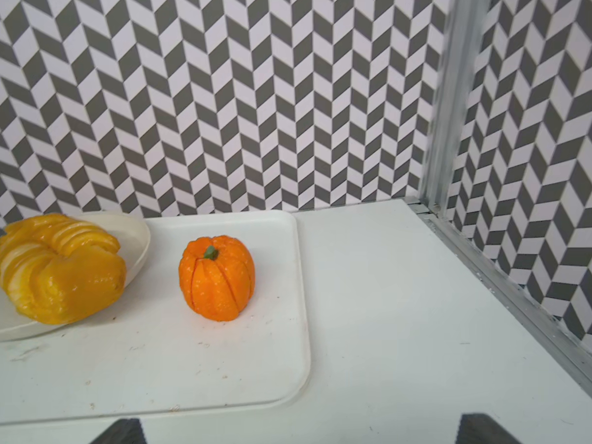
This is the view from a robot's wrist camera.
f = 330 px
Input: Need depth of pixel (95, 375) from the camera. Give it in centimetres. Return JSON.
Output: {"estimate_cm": 24.5}
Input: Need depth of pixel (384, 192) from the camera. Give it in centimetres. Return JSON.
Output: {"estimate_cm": 52.4}
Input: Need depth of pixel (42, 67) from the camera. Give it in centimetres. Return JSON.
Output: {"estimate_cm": 35.8}
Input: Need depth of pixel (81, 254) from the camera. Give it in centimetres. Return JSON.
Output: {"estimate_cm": 26.7}
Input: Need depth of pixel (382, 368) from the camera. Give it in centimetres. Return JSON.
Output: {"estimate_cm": 25.7}
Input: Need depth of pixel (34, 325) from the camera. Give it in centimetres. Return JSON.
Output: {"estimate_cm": 26.0}
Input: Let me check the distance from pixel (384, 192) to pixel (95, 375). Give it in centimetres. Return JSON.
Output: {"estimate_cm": 43.5}
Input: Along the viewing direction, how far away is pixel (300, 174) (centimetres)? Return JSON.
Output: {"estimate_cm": 48.2}
